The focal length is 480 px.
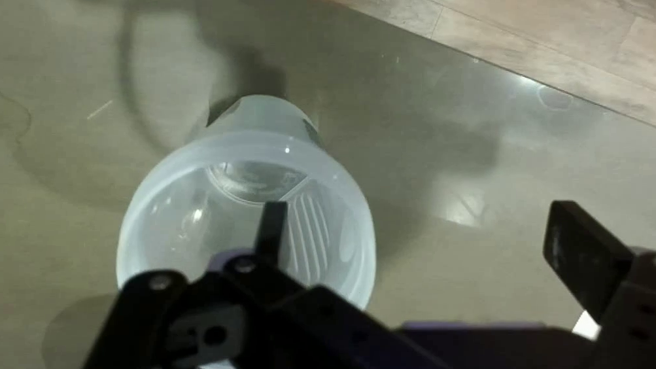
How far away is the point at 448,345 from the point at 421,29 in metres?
1.238

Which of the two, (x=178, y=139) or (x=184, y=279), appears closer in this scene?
(x=184, y=279)

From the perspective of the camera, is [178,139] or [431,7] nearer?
[178,139]

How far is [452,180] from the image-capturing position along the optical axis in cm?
32.0

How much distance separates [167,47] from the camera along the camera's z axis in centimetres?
27.0

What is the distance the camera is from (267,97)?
0.283 metres

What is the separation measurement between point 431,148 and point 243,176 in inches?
4.78

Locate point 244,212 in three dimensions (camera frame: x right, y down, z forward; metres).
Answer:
(-0.053, 0.018, 0.304)

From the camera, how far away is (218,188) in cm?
30.1

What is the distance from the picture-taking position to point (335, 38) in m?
0.279

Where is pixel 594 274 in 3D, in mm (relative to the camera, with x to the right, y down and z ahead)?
(74, 25, 133)

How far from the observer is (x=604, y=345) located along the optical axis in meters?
0.080

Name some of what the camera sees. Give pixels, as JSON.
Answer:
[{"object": "small clear bottle", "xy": [236, 209]}]

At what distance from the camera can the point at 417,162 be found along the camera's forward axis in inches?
12.30

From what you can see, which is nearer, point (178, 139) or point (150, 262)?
point (150, 262)

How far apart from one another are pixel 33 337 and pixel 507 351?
1.097 feet

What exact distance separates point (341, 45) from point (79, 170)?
0.173 m

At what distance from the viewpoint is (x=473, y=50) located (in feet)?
4.155
